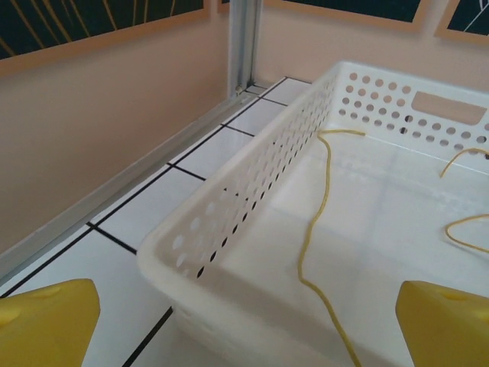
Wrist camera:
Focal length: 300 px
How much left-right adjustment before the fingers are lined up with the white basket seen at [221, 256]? Left 1.7 cm.
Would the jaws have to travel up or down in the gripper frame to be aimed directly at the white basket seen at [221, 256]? Down.
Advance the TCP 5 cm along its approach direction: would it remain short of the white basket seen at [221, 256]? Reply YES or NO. YES.
